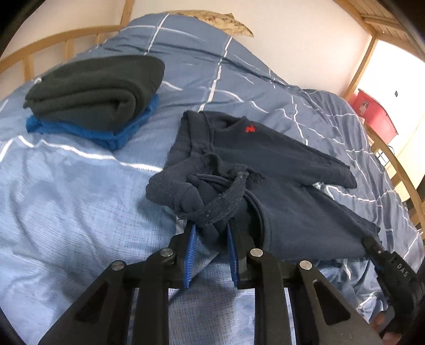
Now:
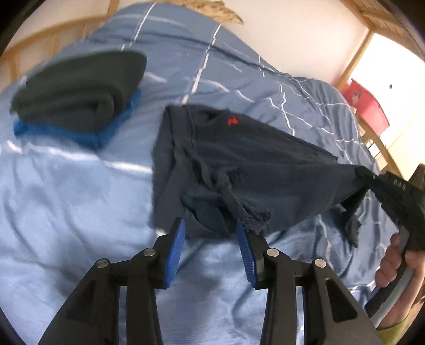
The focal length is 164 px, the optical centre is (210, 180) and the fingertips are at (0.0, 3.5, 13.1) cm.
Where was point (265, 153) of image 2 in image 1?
[282, 161]
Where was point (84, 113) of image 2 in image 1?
[104, 111]
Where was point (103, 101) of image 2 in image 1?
[125, 99]
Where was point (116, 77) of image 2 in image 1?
[137, 77]
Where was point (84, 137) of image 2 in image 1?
[102, 136]
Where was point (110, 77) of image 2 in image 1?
[131, 77]
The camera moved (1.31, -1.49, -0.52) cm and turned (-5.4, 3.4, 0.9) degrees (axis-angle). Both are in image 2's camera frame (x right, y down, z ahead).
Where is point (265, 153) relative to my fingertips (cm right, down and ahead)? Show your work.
Match in image 1: (282, 161)
Lens distortion: small
Without the rotation = (282, 161) rotated by (5.4, -3.4, -0.9) degrees = (271, 145)
Disparity in y = 145 − 153 = -8 px, too small to triangulate
Depth ≈ 27.3 cm
Right of the camera ≈ 9.6 cm
Down from the camera ≈ -4.8 cm
From the fingertips = (right, down, depth) − fingertips = (9.6, -4.8, 27.3) − (0.0, 3.5, 13.1) = (9.6, -8.3, 14.2) cm
Between the fingers? no
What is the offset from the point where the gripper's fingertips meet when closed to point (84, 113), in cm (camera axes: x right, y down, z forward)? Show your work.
Match in image 1: (104, 111)
Lens distortion: too large to triangulate
Depth ≈ 13.9 cm
Right of the camera ≈ -14.9 cm
Down from the camera ≈ -8.0 cm
From the fingertips = (right, down, depth) − fingertips = (-14.9, -8.0, 13.9) − (0.0, 3.5, 13.1) = (-14.9, -11.5, 0.8) cm
Between the fingers? no
